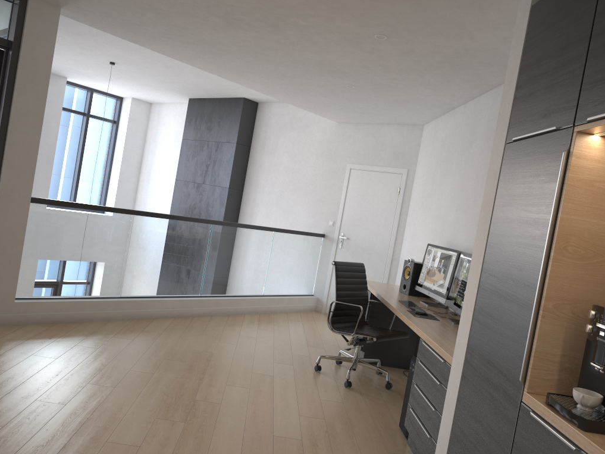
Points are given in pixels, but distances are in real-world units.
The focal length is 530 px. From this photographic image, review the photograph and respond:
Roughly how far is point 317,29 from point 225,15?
0.69m

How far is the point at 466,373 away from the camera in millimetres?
2635

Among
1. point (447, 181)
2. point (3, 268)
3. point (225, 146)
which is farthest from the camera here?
point (225, 146)

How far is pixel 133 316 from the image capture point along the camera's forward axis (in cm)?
534

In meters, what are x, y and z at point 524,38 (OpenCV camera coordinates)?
(1.11, -0.94, 2.63)

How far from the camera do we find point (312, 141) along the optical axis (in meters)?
7.85

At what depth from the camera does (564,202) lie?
203cm

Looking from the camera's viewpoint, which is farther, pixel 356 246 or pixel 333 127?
pixel 333 127

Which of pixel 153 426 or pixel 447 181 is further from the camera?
pixel 447 181

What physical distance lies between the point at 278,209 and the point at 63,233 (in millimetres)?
3854

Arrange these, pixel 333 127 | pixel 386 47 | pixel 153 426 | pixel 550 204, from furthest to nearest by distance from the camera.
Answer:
pixel 333 127
pixel 386 47
pixel 153 426
pixel 550 204

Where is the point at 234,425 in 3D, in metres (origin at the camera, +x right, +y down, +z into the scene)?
(-0.43, 1.24, 3.29)

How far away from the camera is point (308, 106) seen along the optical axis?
266 inches

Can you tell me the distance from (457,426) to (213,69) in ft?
14.4

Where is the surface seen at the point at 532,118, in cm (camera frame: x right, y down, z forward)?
(105, -50, 240)

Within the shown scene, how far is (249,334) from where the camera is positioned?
18.2 feet

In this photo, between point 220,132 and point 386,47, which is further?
point 220,132

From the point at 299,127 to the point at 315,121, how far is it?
0.32 metres

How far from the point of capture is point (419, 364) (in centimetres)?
337

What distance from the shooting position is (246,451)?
2.98 m

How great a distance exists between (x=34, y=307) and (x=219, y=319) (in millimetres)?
1983

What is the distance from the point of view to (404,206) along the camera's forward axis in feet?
22.0

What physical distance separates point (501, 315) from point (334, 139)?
18.0ft
